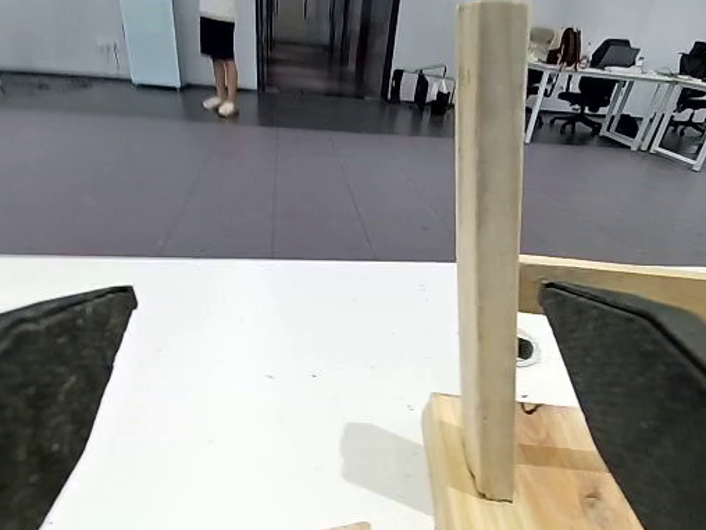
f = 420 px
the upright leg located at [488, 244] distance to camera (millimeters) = 166
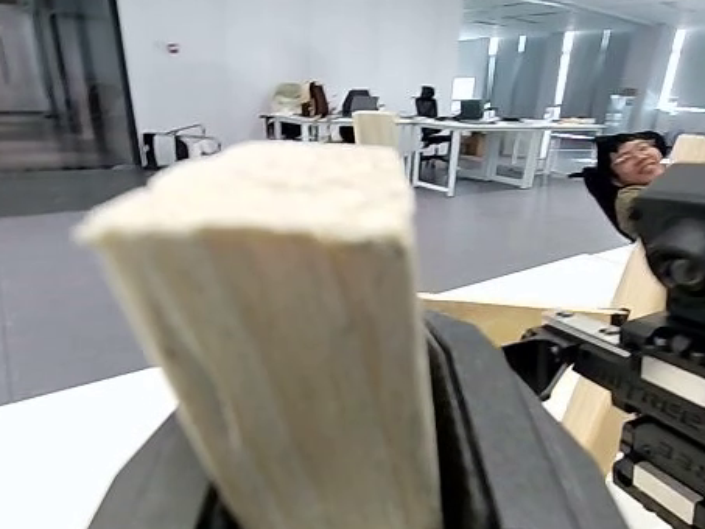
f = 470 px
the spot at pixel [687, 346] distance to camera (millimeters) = 151
